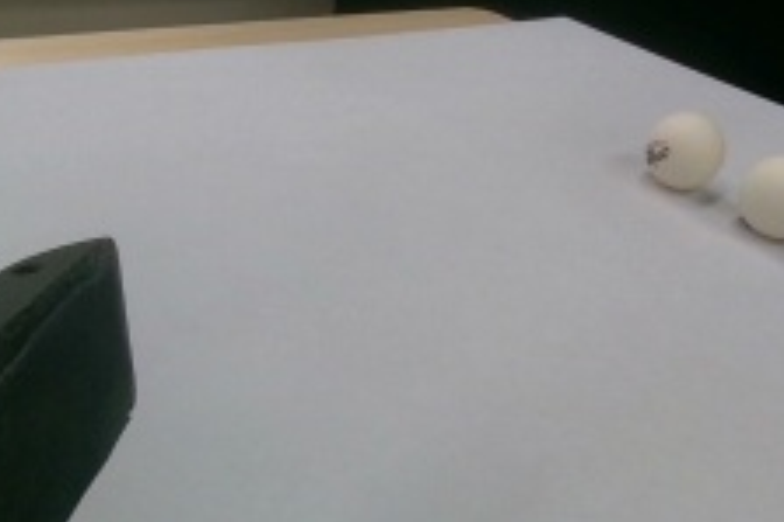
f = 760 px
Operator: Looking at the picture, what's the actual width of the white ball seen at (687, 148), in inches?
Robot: About 1.4 inches.
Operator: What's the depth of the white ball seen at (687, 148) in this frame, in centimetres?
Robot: I'd say 37.8 centimetres.
